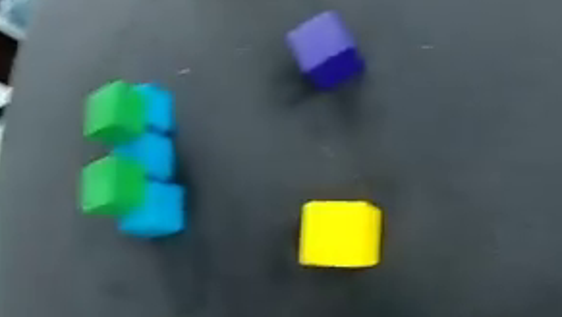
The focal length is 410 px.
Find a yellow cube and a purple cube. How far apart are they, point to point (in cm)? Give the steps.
Yellow cube: at (340, 232), depth ~ 18.9 cm
Purple cube: at (323, 45), depth ~ 21.4 cm
Offset in the image plane ~ 10.0 cm
Depth offset = 21.4 - 18.9 = 2.5 cm
Straight-line distance = sqrt(offset in the image plane**2 + depth offset**2) = sqrt(10.0**2 + 2.5**2) = 10.3 cm
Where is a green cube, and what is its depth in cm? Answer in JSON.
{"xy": [112, 180], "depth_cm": 21.9}
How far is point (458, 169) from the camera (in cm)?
20.4
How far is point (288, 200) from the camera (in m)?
0.238
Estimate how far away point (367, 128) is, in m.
0.228
